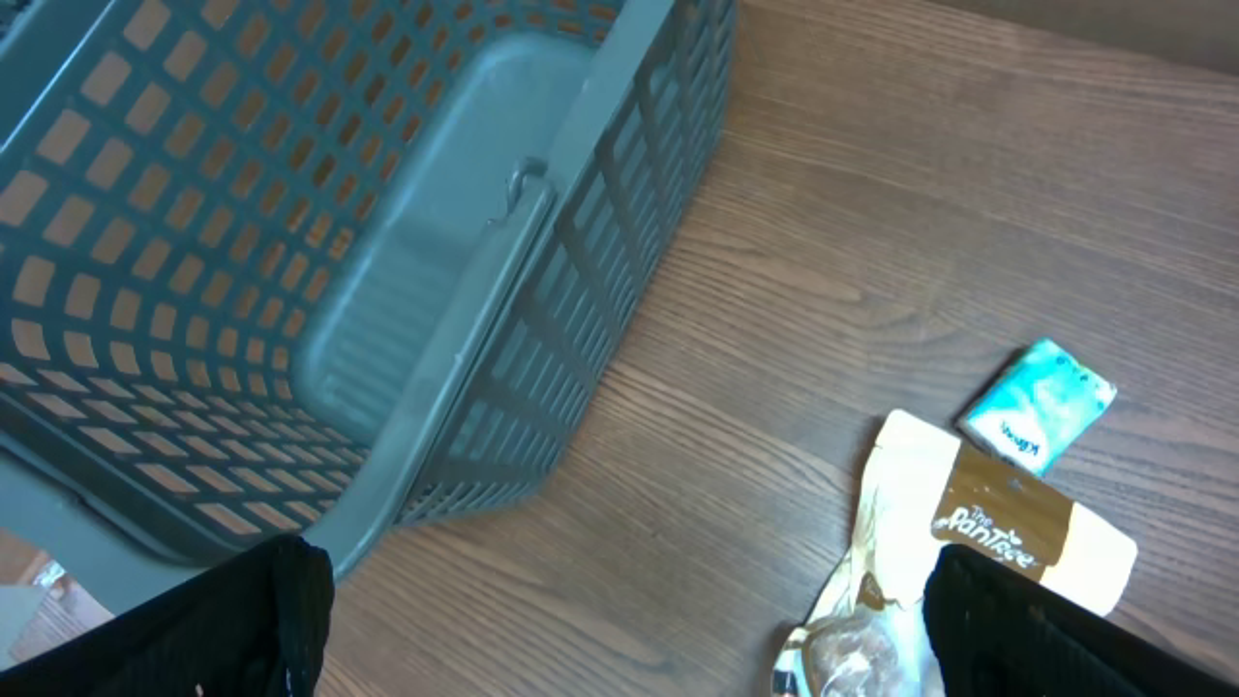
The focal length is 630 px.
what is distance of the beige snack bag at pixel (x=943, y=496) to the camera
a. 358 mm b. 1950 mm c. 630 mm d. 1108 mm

a

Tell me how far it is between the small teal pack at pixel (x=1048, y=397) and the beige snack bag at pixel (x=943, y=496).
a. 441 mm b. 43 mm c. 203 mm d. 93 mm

d

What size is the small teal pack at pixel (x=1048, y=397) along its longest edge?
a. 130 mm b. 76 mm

b

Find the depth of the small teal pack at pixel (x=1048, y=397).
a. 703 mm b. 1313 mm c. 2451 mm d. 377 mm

d

